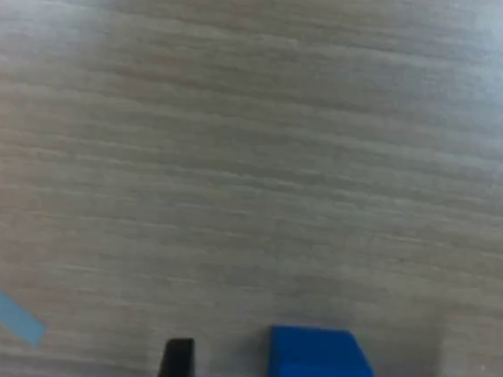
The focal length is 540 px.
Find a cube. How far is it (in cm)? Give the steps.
Position in the image: (318, 351)
Endpoints: (269, 351), (361, 351)
Apparent size = 361 − 269 = 92 px
True size ≈ 2.7 cm
Depth = focal length × true size ÷ apparent size = 540 × 2.7 ÷ 92 = 15.8 cm
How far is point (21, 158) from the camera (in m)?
0.16
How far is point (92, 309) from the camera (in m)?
0.17
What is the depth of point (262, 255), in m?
0.17
